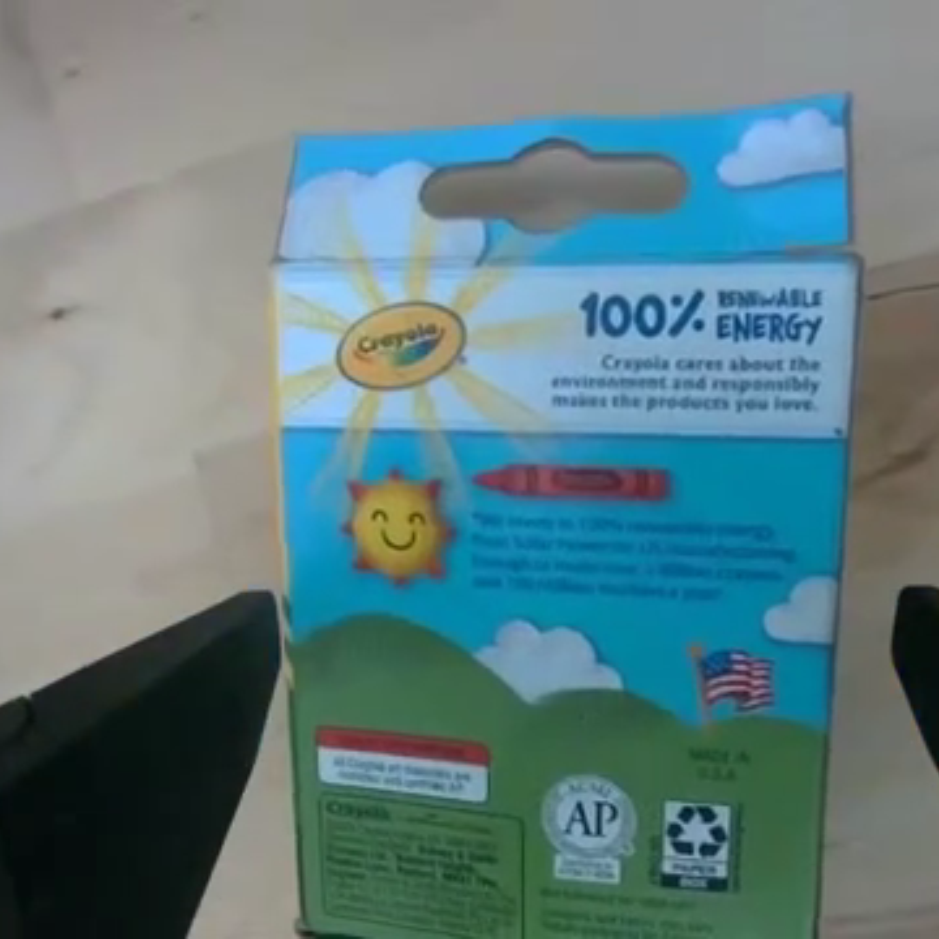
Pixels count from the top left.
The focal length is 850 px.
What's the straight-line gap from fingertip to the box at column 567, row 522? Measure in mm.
21 mm
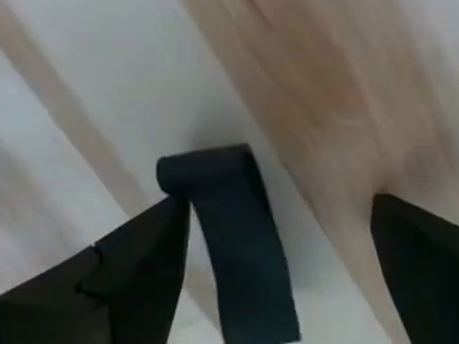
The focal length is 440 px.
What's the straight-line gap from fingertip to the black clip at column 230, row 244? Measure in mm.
16 mm
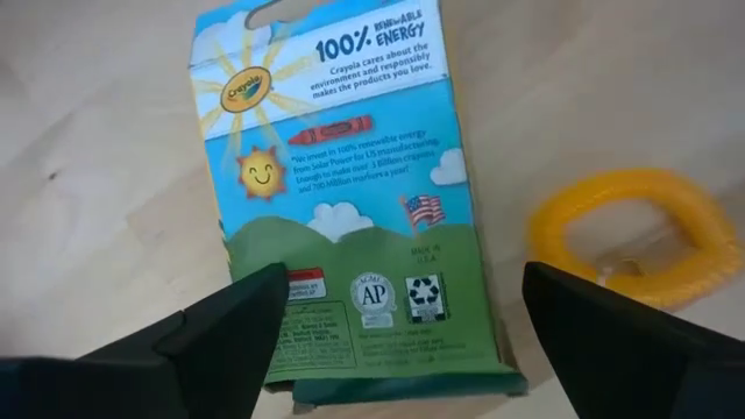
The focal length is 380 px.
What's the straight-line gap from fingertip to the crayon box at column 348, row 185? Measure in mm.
32 mm
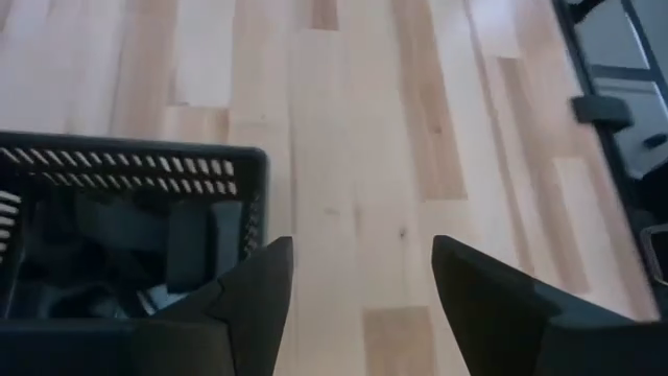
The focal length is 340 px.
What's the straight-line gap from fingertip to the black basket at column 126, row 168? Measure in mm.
152 mm
